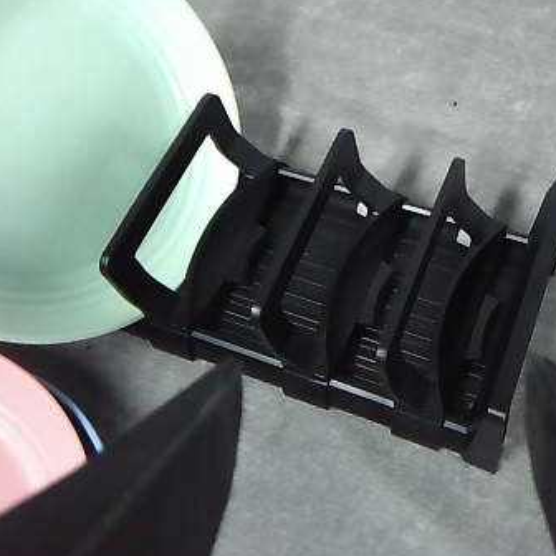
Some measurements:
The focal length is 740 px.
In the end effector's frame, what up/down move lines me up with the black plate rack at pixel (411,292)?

The TCP, moving up or down in the gripper frame to center on the black plate rack at pixel (411,292), needs to go 7.4 cm down.

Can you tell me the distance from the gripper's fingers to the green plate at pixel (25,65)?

About 30.7 cm straight-line.

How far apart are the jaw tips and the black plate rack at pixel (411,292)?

About 18.5 cm from the black plate rack at pixel (411,292).

